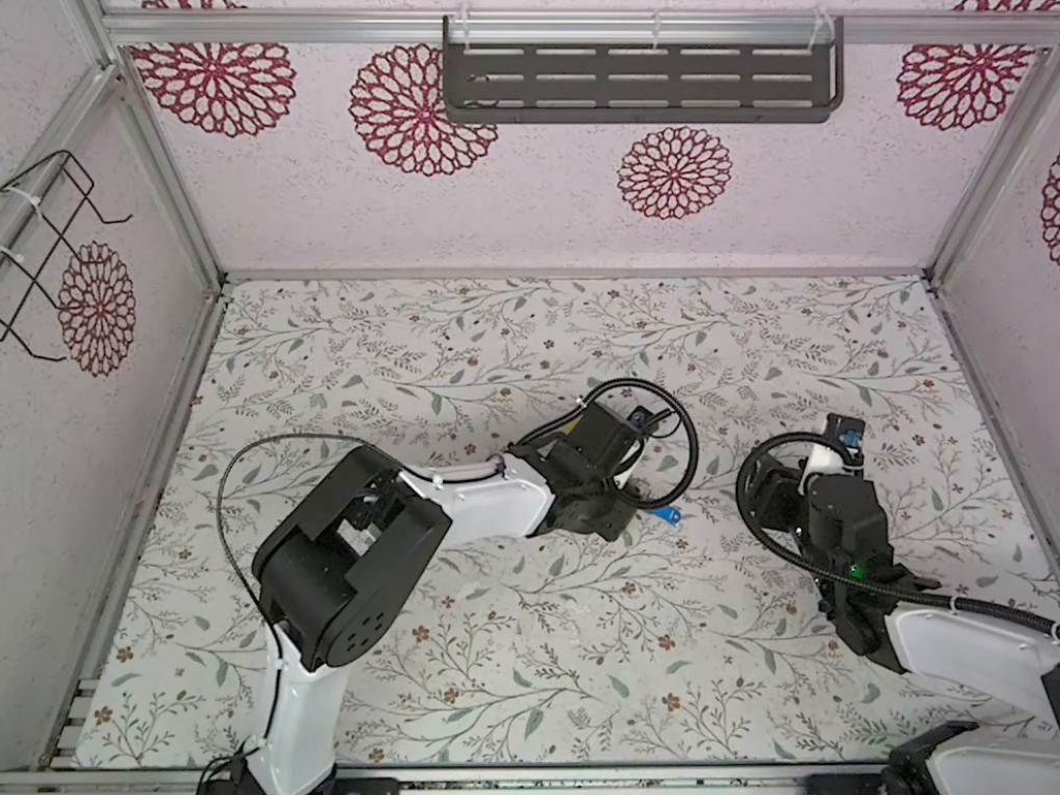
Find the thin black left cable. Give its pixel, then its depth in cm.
(255, 453), 102.9 cm
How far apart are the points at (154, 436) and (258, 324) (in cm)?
21.7
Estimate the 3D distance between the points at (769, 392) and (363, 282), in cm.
65.1
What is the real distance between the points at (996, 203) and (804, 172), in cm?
28.7
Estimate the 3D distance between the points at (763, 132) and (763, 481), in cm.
52.9
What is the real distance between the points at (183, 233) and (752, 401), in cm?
89.4
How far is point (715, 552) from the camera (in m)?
0.94
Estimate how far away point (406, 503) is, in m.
0.56
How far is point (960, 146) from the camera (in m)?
1.11
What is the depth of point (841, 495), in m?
0.70
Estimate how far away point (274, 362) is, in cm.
113.1
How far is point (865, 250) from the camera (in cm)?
126.8
